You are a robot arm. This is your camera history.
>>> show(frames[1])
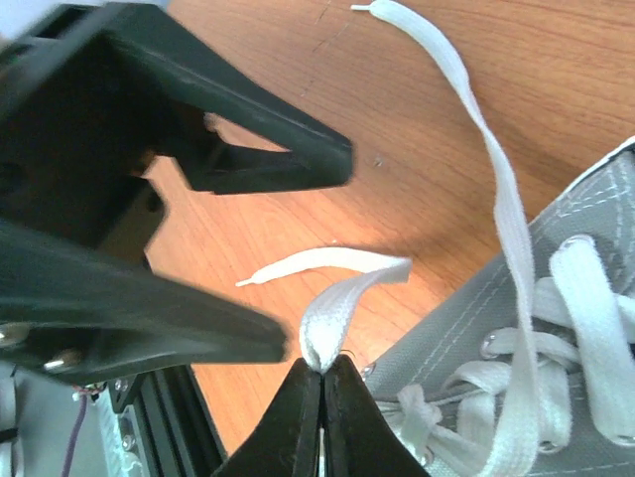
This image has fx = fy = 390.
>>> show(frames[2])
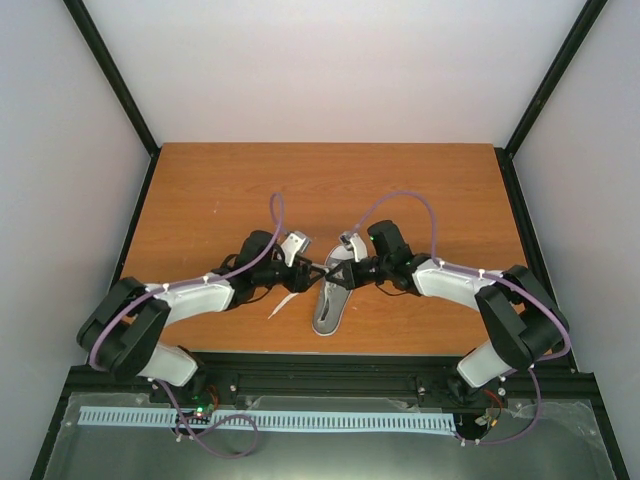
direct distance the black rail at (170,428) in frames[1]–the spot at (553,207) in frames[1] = 31.1 cm
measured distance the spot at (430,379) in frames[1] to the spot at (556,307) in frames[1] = 4.3 cm
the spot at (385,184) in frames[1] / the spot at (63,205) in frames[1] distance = 14.3 cm
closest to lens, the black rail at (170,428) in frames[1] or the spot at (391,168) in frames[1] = the spot at (391,168) in frames[1]
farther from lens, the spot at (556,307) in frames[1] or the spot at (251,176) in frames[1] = the spot at (251,176) in frames[1]
